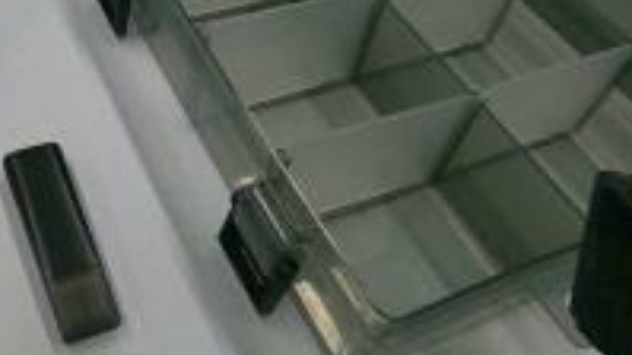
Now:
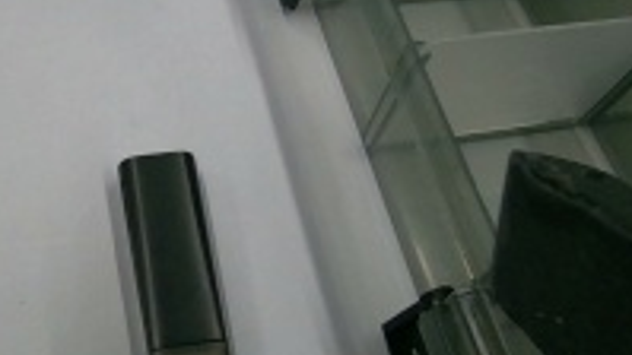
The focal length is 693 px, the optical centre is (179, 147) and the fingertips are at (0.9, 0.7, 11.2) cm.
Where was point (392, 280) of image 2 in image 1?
[223, 209]
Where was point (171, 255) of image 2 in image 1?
[51, 215]
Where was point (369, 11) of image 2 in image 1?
[173, 23]
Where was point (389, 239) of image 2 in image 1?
[217, 181]
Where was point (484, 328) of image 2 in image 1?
[269, 201]
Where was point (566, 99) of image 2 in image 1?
[329, 63]
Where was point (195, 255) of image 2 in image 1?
[70, 211]
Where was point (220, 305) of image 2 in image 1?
[94, 243]
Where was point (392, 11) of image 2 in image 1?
[185, 19]
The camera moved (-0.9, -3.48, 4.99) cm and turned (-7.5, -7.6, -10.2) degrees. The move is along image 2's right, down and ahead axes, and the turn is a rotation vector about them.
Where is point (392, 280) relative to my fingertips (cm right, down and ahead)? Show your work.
Same point in image 1: (223, 209)
Lens distortion: small
Without the rotation = (223, 209) rotated by (7.5, 7.6, 10.2) degrees = (312, 134)
Disparity in y = 134 - 280 = -146 px
Pixels from centre = 134 - 147 = -13 px
Depth = (focal length × move down - pixels from centre × move ahead) / disparity = (693 × (-3.48) - (-13) × 4.99) / (-146) = (-2411.64 - (-64.87)) / (-146) = -2346.77 / (-146) = 16.1 cm
Right of the camera = (x - centre x) × depth / focal length = (392 - 179) × 16.1 / 693 = 4.9 cm
Down from the camera = (y - centre y) × depth / focal length = (280 - 147) × 16.1 / 693 = 3.1 cm
From the fingertips = (right, down, depth) - fingertips = (4.9, 3.1, 16.1) - (0.9, 0.7, 11.2) = (4.0, 2.4, 4.9) cm
Between the fingers? no
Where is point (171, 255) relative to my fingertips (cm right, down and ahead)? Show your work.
Same point in image 1: (51, 215)
Lens distortion: small
Without the rotation = (51, 215) rotated by (7.5, 7.6, 10.2) degrees = (142, 109)
Disparity in y = 109 - 255 = -146 px
Pixels from centre = 109 - 147 = -38 px
Depth = (focal length × move down - pixels from centre × move ahead) / disparity = (693 × (-3.48) - (-38) × 4.99) / (-146) = (-2411.64 - (-189.62)) / (-146) = -2222.02 / (-146) = 15.2 cm
Right of the camera = (x - centre x) × depth / focal length = (171 - 179) × 15.2 / 693 = -0.2 cm
Down from the camera = (y - centre y) × depth / focal length = (255 - 147) × 15.2 / 693 = 2.4 cm
From the fingertips = (right, down, depth) - fingertips = (-0.2, 2.4, 15.2) - (0.9, 0.7, 11.2) = (-1.1, 1.7, 4.0) cm
Between the fingers? no
